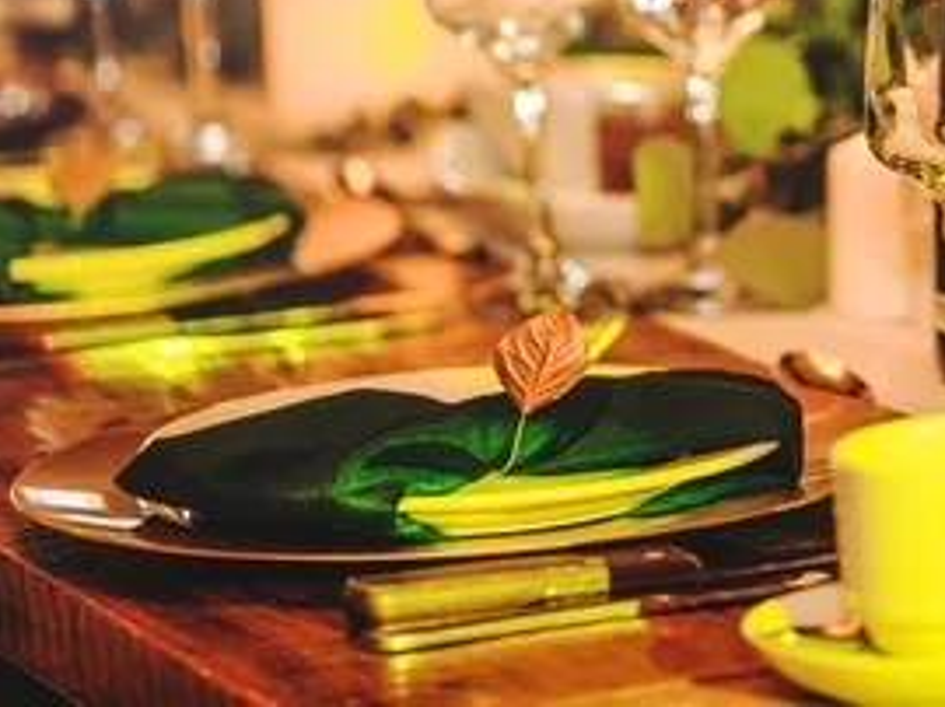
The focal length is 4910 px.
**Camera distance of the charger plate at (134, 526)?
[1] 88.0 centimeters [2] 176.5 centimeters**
[2] 176.5 centimeters

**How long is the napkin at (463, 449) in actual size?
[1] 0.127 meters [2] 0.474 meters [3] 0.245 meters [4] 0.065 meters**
[3] 0.245 meters

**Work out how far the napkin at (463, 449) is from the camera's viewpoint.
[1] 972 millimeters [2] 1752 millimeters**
[2] 1752 millimeters

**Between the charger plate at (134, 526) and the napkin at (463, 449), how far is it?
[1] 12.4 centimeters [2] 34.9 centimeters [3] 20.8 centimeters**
[1] 12.4 centimeters

